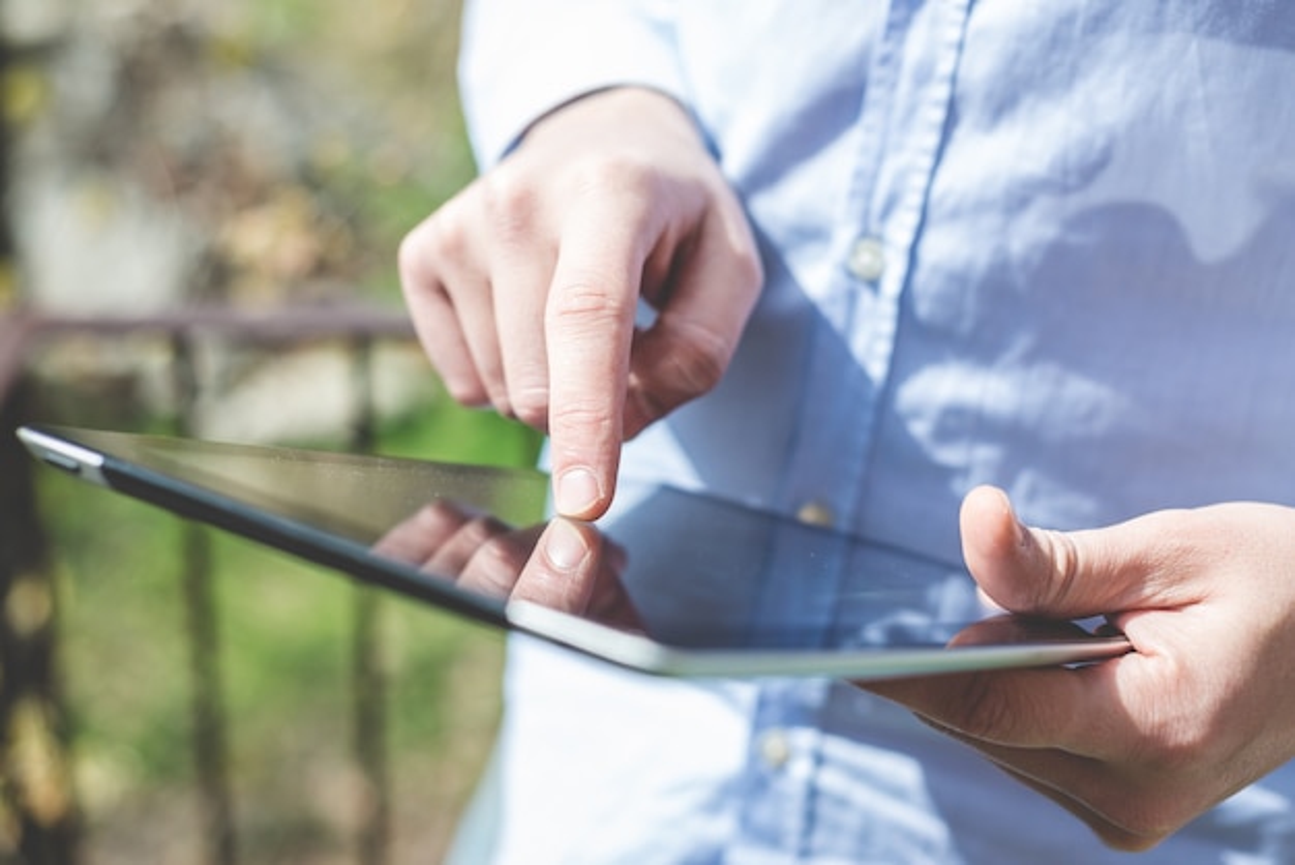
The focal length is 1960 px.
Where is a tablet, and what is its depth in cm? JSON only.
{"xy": [598, 568], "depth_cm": 39.4}
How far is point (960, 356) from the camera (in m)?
0.498
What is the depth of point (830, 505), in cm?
51.9
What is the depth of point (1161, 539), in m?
0.420
